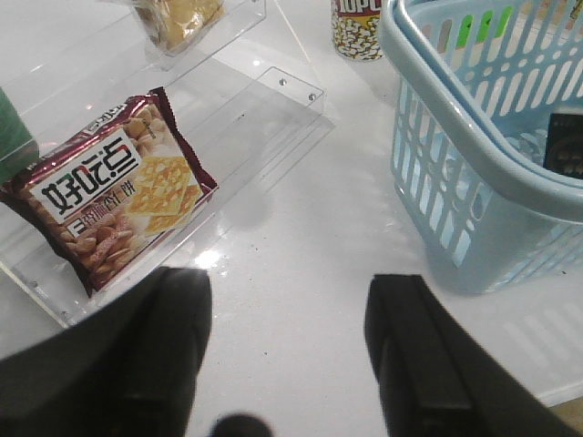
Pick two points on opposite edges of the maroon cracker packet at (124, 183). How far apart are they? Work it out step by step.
Real size ~ 13.7 cm
Opposite edges: (48, 240), (185, 139)
Size in the image = sqrt((185 - 48)**2 + (240 - 139)**2) = 170 px
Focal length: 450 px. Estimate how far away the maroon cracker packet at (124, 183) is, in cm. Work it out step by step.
Depth = focal length * real size / size in the image = 450 * 13.7 / 170 = 36.3 cm
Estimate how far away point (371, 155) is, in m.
0.49
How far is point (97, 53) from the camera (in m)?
0.61
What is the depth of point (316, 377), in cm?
35.1
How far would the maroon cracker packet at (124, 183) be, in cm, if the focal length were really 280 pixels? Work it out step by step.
Depth = focal length * real size / size in the image = 280 * 13.7 / 170 = 22.6 cm
